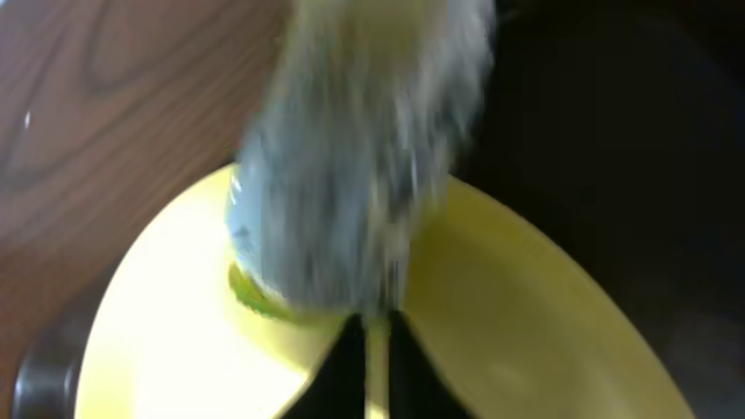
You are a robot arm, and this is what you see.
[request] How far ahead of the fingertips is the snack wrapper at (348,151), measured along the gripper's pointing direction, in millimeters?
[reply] 22
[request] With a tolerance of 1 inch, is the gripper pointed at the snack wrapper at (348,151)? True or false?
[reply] False
